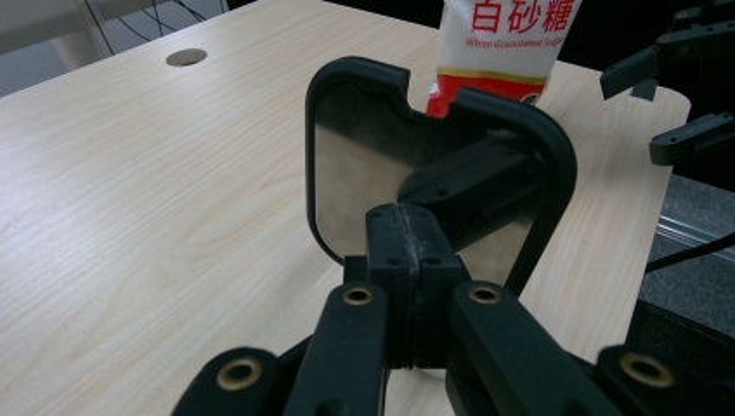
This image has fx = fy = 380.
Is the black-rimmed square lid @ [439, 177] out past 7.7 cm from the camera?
yes
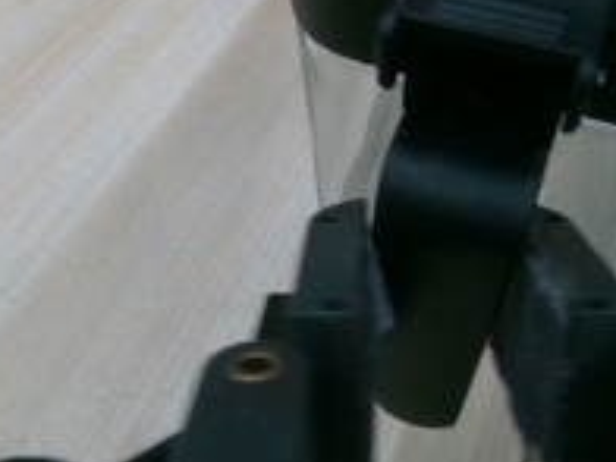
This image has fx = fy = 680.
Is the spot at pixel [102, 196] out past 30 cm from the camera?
no
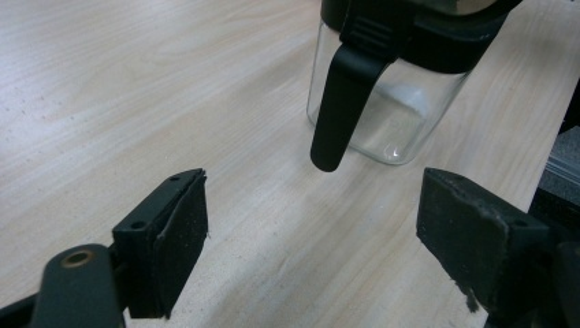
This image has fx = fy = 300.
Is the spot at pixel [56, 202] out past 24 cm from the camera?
no
